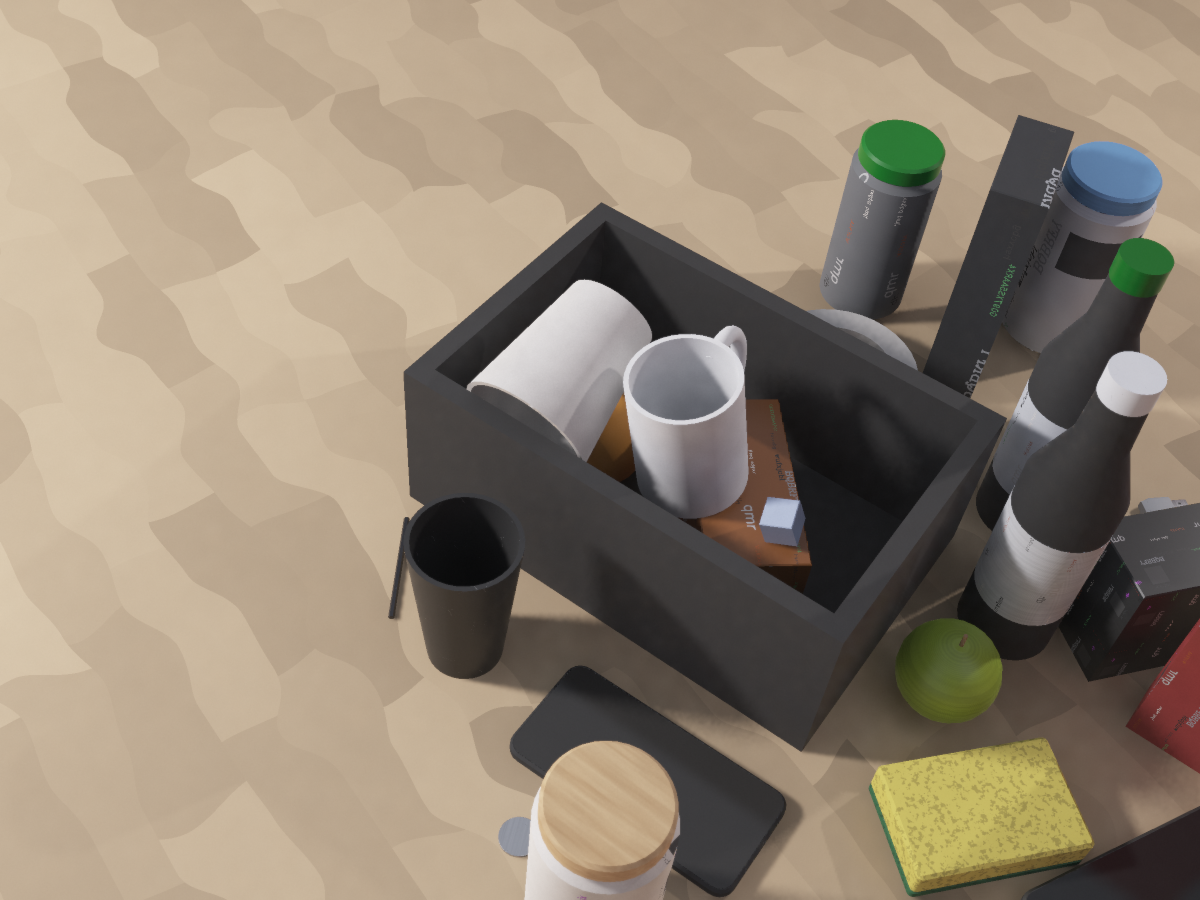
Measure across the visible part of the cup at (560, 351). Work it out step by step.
Physical size ≈ 6.7 cm
Edge pixels: (525, 330), (623, 390)
Size in pixels = √((623 − 525)² + (390 − 330)²) = 115 px
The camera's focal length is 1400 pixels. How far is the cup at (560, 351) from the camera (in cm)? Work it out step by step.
Depth = focal length × physical size ÷ size in pixels = 1400 × 6.7 ÷ 115 = 81.6 cm
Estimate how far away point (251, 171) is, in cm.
111.2
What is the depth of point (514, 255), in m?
1.072
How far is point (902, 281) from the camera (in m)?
1.028
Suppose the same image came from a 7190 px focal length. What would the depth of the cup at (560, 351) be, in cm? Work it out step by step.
Depth = focal length × physical size ÷ size in pixels = 7190 × 6.7 ÷ 115 = 418.9 cm
